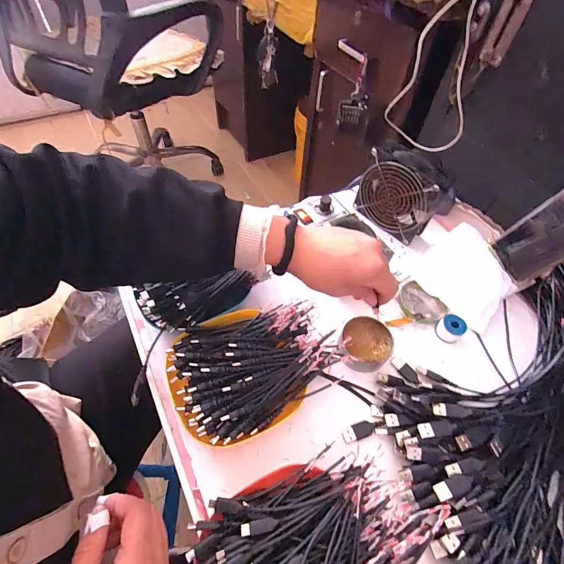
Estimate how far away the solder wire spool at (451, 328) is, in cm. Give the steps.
Endpoints: (439, 339), (461, 318)
Physical span ≈ 4.0 cm
Span in pixels = √((461 − 439)² + (339 − 318)²) = 30 px
Focal length ≈ 320 px
Depth = focal length × physical span / span in pixels = 320 × 4.0 / 30 = 42.7 cm
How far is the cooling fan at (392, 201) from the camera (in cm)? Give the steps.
Endpoints: (361, 175), (428, 221)
Physical span ≈ 12.7 cm
Span in pixels = √((428 − 361)² + (221 − 175)²) = 81 px
Depth = focal length × physical span / span in pixels = 320 × 12.7 / 81 = 50.2 cm
